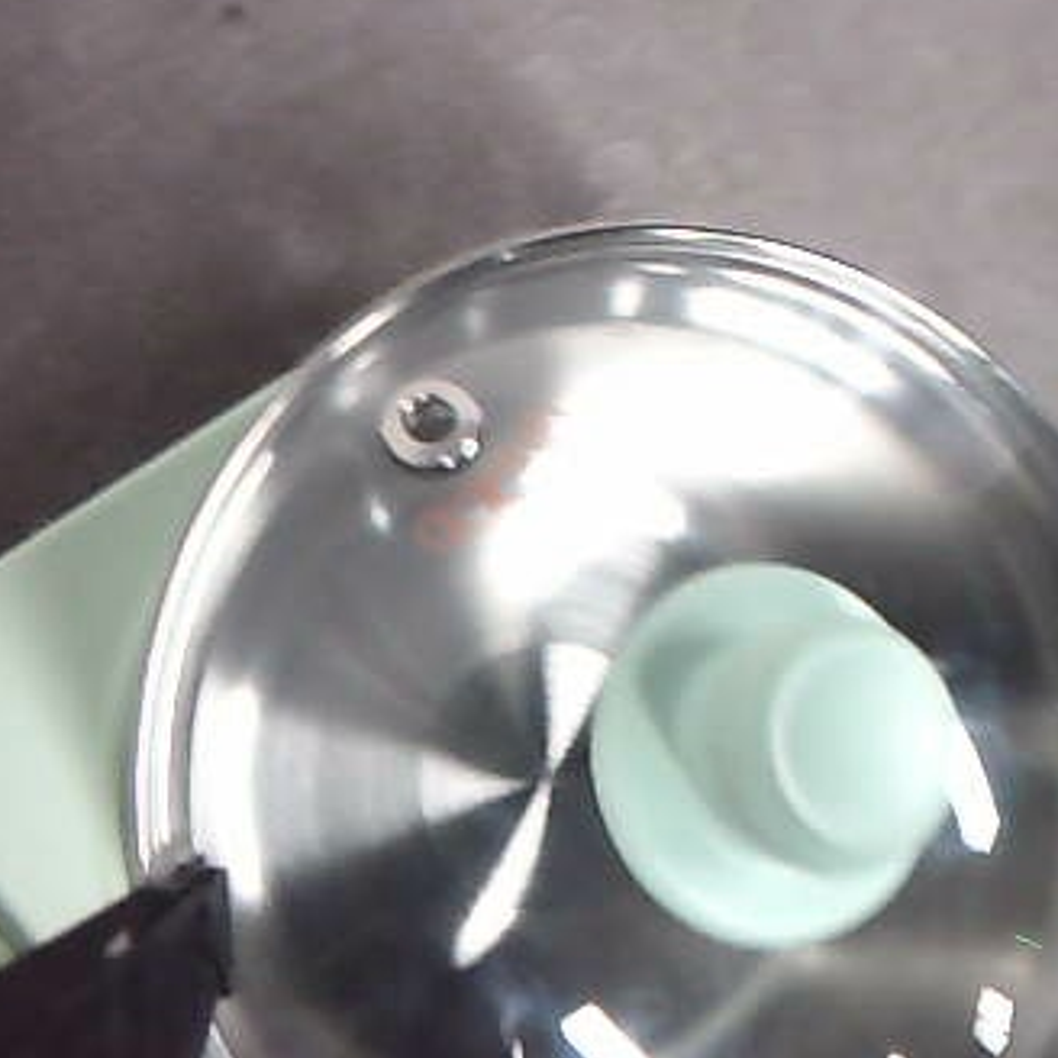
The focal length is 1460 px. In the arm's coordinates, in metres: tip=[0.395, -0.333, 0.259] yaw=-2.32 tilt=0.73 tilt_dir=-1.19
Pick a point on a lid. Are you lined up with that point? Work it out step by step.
Lid: pixel (659, 772)
Going straight down, the gripper lands at: (532, 929)
Gap right in the picture ≈ 0.011 m
Gap up in the picture ≈ 0.018 m
Picture right, in the arm's axes = (cos(yaw), sin(yaw)) = (cos(-2.32), sin(-2.32)) = (-0.681, -0.732)
Picture up, in the arm's axes = (-sin(yaw), cos(yaw)) = (0.732, -0.681)
Move = gap right * picture right + gap up * picture up = 0.011 * (-0.681, -0.732) + 0.018 * (0.732, -0.681) = (0.006, -0.020) m
Goal = tip + move = (0.395, -0.333) + (0.006, -0.020) = (0.401, -0.353) m
Length of the move = sqrt(0.006^2 + (-0.020)^2) = 0.021 m
Lined up (within 0.02 m)? 0.021 >= 0.02, so no
